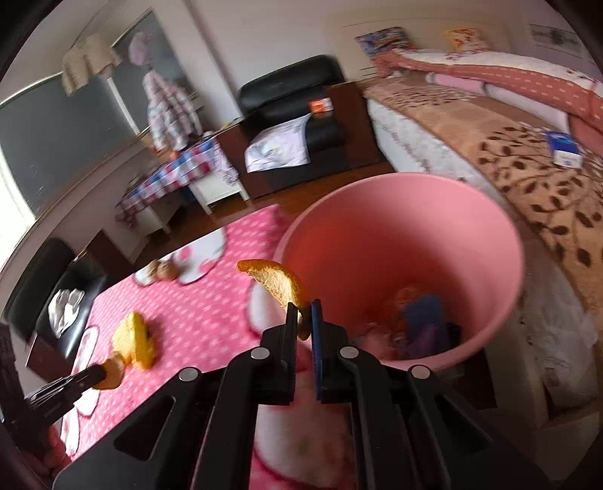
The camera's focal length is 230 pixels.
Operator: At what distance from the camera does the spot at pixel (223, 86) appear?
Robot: About 1.53 m
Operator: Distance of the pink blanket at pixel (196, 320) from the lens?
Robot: About 0.25 m
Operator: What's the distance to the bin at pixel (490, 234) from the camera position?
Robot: About 0.17 m
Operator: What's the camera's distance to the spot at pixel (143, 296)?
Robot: About 0.34 m
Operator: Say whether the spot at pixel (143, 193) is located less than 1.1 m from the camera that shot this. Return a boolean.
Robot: False
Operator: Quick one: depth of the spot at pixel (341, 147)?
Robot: About 1.28 m
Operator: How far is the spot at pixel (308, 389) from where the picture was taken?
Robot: About 0.17 m
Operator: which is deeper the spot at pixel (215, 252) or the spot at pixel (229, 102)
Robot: The spot at pixel (229, 102)
